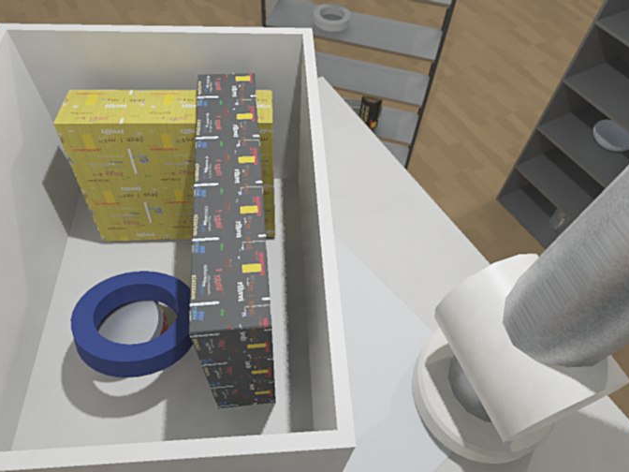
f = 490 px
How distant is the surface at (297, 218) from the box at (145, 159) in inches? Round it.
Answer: Around 8 in
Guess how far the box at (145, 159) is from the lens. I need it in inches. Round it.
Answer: Around 20 in
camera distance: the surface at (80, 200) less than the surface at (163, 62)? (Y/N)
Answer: N
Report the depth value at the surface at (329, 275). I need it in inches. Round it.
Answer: Around 13 in
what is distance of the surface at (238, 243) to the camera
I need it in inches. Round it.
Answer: Around 15 in
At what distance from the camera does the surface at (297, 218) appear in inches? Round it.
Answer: Around 25 in
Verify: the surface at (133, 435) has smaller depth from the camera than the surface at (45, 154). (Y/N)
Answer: Y
